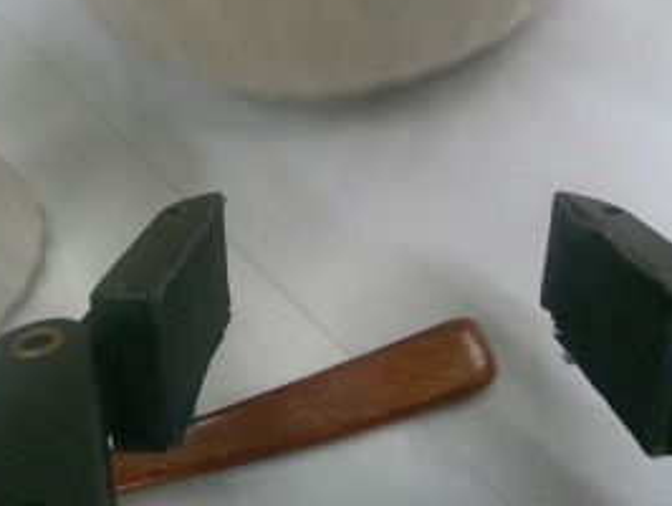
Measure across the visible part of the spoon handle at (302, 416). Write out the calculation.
True size: about 1.3 cm
Edges: (290, 384), (313, 443)
Size in the image = sqrt((313 - 290)^2 + (443 - 384)^2) = 63 px
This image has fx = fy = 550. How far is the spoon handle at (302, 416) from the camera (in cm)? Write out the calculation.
Depth = focal length * true size / size in the image = 550 * 1.3 / 63 = 11.3 cm
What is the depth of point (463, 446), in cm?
11.4
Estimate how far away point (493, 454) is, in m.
0.113
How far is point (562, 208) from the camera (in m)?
0.090
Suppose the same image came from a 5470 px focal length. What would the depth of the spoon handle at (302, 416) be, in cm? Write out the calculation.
Depth = focal length * true size / size in the image = 5470 * 1.3 / 63 = 112.9 cm
